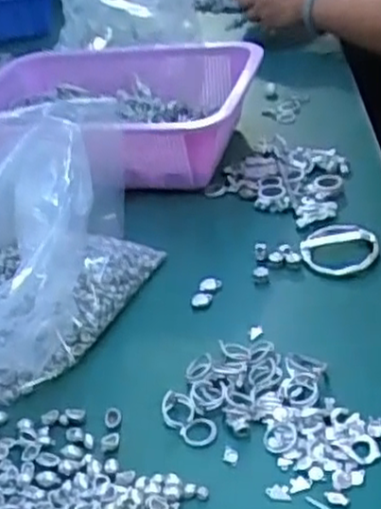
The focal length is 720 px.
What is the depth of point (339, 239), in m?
0.58
